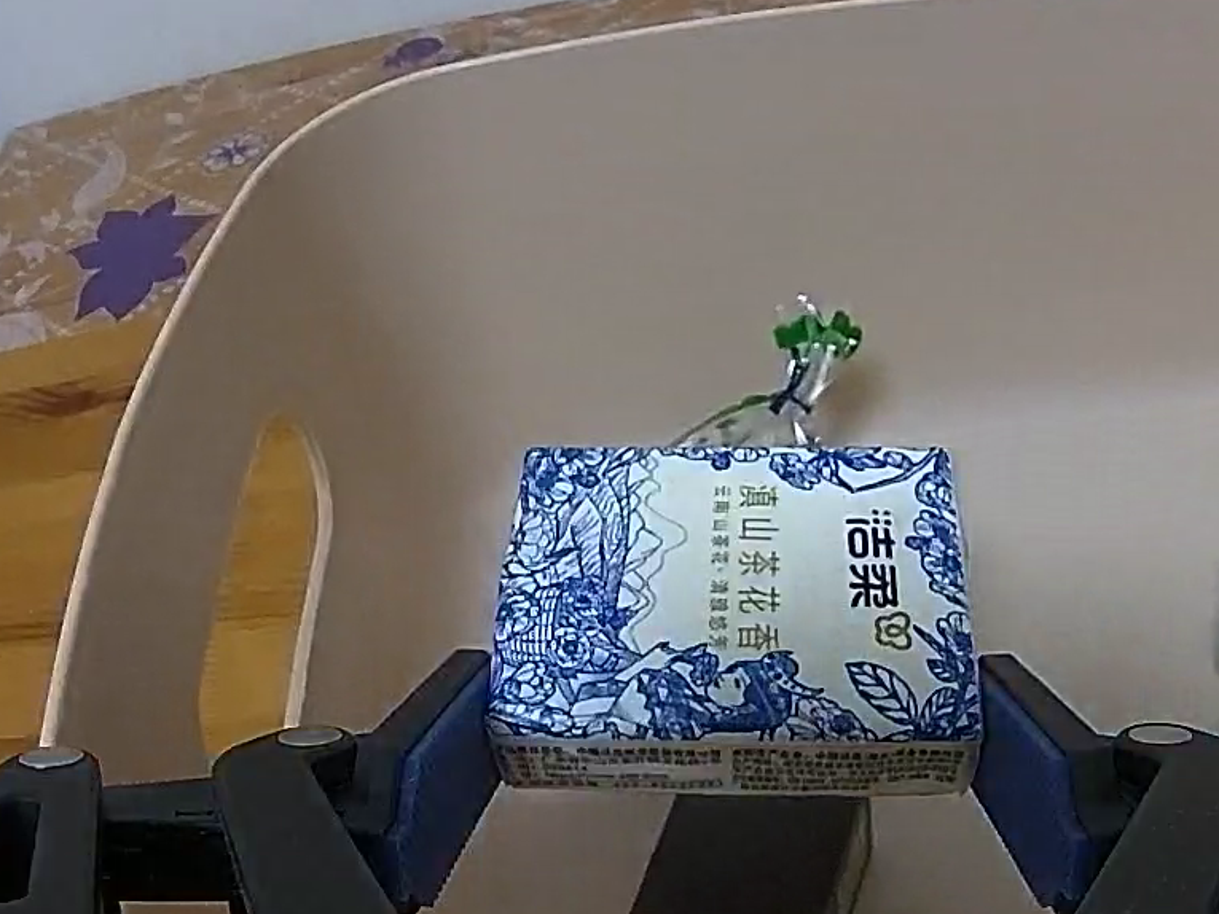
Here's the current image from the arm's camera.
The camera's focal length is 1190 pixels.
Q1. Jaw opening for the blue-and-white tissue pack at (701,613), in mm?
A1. 59 millimetres

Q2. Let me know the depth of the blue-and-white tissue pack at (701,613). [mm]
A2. 146 millimetres

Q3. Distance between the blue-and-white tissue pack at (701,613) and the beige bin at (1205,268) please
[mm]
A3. 191 millimetres

